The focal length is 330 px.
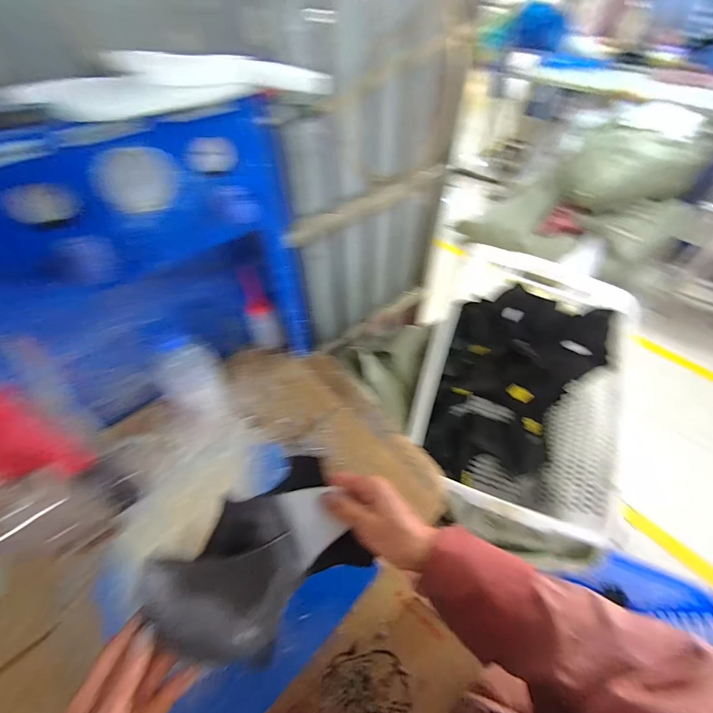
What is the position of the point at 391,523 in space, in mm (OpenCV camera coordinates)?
(35, 168, 330)

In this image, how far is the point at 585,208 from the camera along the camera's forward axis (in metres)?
1.633

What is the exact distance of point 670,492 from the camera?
158.6 cm

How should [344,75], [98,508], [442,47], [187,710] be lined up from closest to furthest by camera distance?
[98,508] → [187,710] → [344,75] → [442,47]

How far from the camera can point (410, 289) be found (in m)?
1.087

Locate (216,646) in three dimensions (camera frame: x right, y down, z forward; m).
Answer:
(-0.123, 0.256, 0.289)

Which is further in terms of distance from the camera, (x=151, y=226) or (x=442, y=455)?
(x=442, y=455)

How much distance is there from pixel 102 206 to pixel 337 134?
16.89 inches

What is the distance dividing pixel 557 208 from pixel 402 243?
139.3cm

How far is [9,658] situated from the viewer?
414mm

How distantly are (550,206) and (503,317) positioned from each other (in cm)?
118.3

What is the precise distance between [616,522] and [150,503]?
4.638 feet

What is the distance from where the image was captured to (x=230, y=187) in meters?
0.396

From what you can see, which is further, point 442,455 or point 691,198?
point 691,198

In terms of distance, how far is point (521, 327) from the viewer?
848 millimetres

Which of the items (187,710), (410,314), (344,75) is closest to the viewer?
(187,710)

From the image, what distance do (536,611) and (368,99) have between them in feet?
2.514

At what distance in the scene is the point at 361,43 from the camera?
0.533 m

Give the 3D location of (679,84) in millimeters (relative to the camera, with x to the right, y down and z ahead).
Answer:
(1723, -1451, 1749)

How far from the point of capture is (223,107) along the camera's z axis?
1.109ft

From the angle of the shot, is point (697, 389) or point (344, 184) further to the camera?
point (697, 389)

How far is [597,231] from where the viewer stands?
1.662 m

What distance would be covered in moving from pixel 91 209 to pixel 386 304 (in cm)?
83.5
